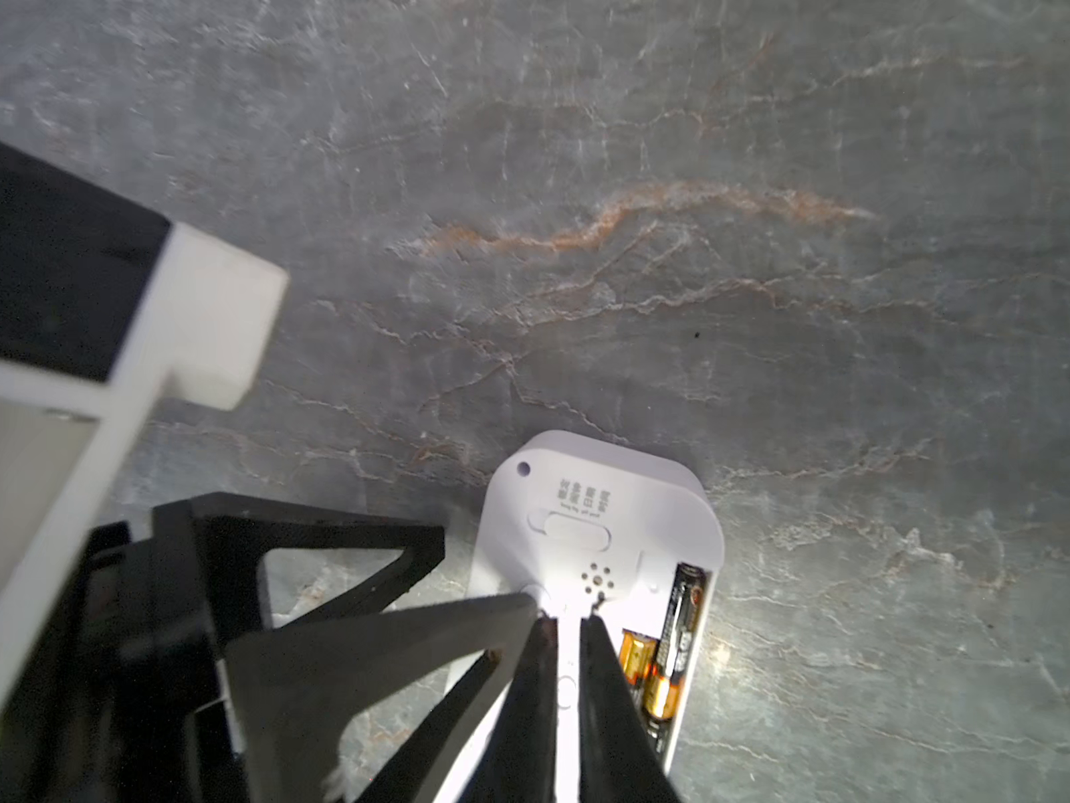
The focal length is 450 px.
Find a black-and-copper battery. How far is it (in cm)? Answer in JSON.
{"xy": [664, 678], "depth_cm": 13.5}
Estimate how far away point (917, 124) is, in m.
0.165
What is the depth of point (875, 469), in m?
0.169
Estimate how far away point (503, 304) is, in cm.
18.9
